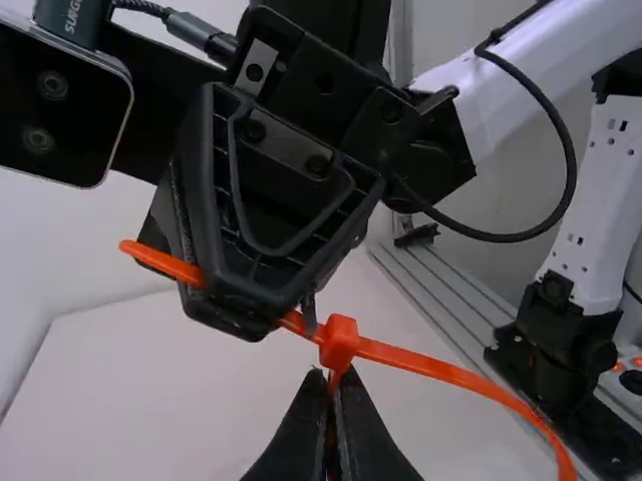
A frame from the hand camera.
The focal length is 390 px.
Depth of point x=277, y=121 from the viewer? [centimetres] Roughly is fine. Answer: 13
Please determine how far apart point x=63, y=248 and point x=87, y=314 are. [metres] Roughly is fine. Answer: 0.15
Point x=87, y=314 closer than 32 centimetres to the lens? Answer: nope
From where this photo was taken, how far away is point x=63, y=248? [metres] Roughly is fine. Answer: 0.75
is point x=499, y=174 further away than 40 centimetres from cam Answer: yep
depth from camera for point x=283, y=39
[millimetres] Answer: 136
